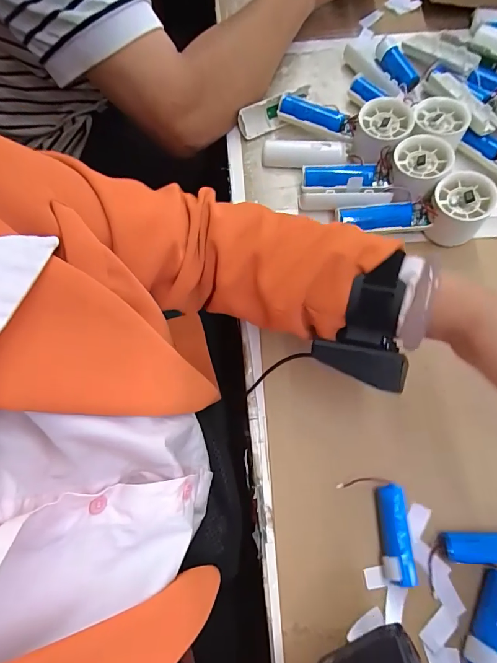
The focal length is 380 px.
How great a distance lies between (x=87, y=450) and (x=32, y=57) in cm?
50.3

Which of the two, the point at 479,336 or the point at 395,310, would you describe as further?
the point at 395,310

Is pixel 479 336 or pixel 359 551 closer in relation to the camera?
pixel 479 336

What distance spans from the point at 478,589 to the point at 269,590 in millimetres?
170

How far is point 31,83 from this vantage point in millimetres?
516

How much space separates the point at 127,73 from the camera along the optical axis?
14.42 inches

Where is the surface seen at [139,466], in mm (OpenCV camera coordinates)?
(-76, 94, 264)

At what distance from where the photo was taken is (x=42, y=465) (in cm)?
21.4

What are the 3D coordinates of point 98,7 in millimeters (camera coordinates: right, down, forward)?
(-132, -287, 334)

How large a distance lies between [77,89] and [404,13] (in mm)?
477

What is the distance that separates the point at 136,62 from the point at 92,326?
11.75 inches

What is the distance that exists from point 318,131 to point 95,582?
468mm

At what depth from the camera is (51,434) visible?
8.02 inches

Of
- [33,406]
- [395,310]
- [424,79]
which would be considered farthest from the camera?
[424,79]

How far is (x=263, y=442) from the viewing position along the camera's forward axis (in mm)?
352

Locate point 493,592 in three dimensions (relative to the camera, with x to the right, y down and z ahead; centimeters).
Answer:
(19.3, 20.5, 29.8)

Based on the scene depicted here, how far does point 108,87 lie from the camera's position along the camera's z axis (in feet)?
1.269

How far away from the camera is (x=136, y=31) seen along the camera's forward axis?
366mm

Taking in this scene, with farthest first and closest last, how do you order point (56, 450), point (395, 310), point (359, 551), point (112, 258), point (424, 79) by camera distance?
point (424, 79), point (359, 551), point (395, 310), point (112, 258), point (56, 450)

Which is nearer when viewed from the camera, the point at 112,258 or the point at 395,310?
the point at 112,258

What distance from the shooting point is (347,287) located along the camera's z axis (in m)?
0.270

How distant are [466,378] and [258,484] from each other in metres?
0.223

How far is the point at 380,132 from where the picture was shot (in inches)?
15.97
